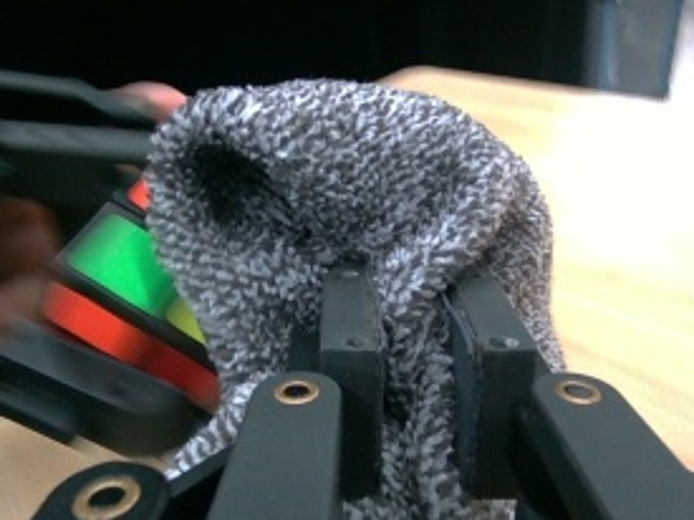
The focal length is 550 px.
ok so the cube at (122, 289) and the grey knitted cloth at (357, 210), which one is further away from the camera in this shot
the cube
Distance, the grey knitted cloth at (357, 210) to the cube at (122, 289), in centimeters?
approximately 5.5 cm
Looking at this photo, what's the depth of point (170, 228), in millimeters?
approximately 94 mm
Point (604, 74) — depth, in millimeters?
approximately 1558 mm
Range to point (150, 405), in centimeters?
approximately 10.8 cm
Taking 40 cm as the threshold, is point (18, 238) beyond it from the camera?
no
